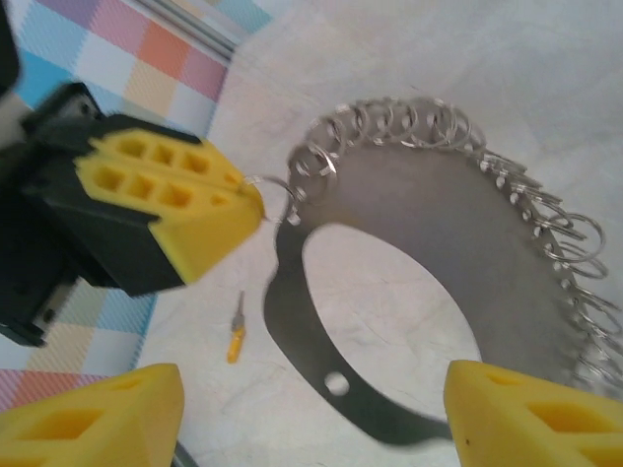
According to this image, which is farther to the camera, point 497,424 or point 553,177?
point 553,177

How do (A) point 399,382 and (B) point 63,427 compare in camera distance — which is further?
(A) point 399,382

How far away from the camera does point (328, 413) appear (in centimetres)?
33.4

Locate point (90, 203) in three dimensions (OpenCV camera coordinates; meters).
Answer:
(-0.073, -0.010, 0.126)

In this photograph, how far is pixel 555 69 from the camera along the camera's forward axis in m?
0.275

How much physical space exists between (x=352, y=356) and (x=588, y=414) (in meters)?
0.278

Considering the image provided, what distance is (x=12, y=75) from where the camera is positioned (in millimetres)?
127

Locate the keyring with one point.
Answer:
[456,127]

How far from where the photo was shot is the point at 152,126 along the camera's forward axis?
154mm

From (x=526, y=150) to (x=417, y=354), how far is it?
0.166 meters

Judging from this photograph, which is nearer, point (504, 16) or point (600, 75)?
point (600, 75)

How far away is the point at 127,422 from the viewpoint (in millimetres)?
68

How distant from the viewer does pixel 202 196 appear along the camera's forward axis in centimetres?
13.8

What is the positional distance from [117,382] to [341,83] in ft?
1.491

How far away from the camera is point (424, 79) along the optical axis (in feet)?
1.211

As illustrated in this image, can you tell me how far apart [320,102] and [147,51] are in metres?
0.481

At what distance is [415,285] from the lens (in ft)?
1.011

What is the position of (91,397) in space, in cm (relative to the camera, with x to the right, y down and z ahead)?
(-4.2, 3.1, 7.3)
